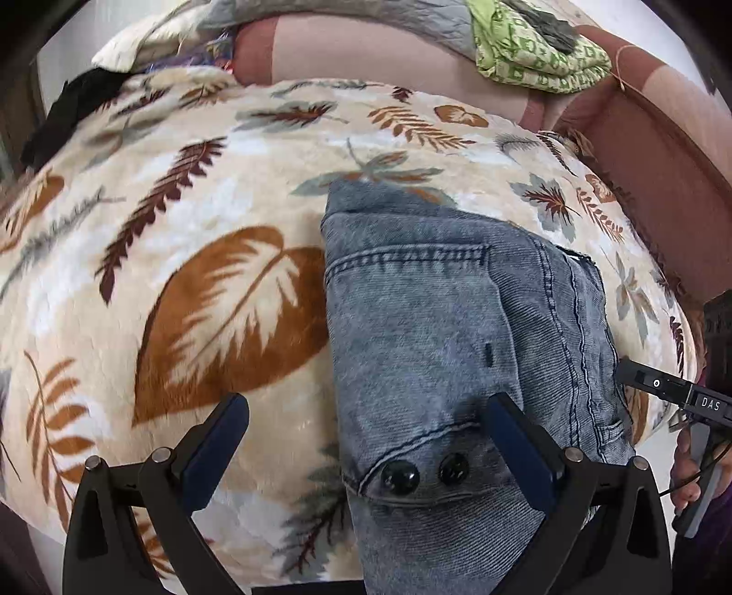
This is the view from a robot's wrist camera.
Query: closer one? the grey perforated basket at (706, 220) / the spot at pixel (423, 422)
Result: I don't see the grey perforated basket anywhere in the frame.
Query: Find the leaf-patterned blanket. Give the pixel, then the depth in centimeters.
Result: (182, 192), 19.8 cm
